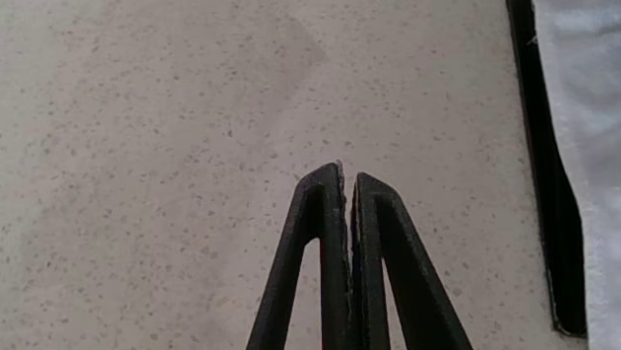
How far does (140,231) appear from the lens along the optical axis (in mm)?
338

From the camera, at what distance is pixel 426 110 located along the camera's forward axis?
0.390 meters

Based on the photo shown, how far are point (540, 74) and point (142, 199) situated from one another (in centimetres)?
25.0

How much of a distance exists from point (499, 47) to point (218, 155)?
0.194 metres

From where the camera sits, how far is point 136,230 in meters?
0.339

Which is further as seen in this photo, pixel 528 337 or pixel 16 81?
pixel 16 81

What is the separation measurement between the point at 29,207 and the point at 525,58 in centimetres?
31.1

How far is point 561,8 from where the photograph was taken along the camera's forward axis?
16.58 inches

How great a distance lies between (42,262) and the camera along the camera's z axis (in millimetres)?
327

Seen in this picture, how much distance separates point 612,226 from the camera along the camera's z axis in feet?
1.103

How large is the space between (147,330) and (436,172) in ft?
0.589

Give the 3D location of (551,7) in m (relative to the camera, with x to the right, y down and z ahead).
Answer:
(0.153, -0.106, 0.422)

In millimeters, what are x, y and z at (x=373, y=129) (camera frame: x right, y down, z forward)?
(36, -26, 381)

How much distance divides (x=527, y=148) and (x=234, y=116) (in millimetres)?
171

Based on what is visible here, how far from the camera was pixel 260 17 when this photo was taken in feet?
1.407

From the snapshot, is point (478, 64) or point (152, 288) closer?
point (152, 288)

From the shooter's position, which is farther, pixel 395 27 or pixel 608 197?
pixel 395 27

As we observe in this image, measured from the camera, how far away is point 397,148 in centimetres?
37.4

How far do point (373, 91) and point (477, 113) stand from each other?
6.4 centimetres

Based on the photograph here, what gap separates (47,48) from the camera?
40.9cm

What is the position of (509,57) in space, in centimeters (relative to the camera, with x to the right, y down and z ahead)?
(12.5, -7.3, 41.7)
